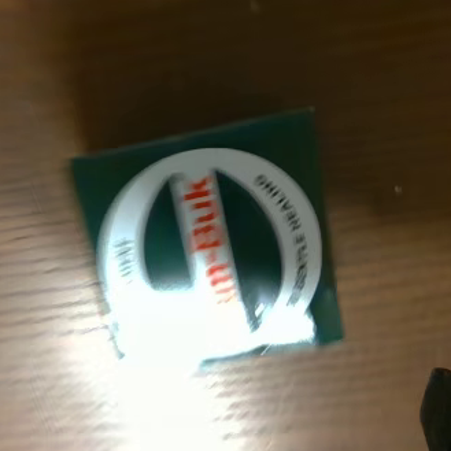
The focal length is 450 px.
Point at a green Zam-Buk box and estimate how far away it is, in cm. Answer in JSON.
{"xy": [203, 202], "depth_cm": 11.2}
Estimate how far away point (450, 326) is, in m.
0.15
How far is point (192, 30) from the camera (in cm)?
12.5
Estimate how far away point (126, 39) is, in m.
0.12
